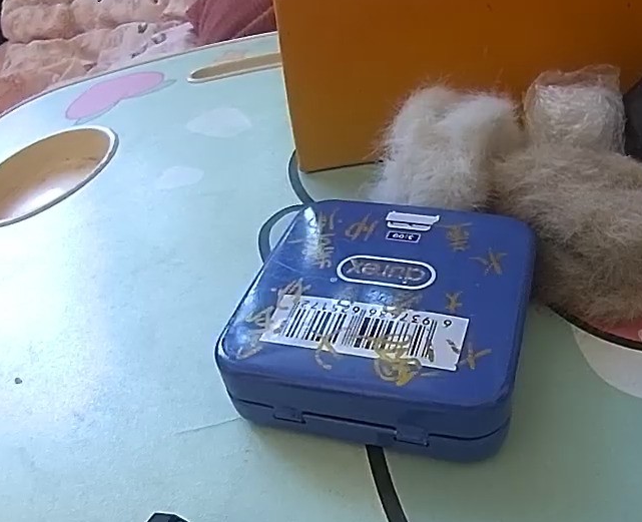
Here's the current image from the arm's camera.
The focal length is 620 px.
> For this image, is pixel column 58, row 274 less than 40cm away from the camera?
yes
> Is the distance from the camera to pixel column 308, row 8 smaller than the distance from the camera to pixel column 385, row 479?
no
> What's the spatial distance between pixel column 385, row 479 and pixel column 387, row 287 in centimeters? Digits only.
4.5
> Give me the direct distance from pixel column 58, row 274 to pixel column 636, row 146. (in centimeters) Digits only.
21.5
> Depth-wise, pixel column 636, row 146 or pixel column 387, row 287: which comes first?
pixel column 387, row 287
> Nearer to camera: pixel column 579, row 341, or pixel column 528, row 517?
pixel column 528, row 517
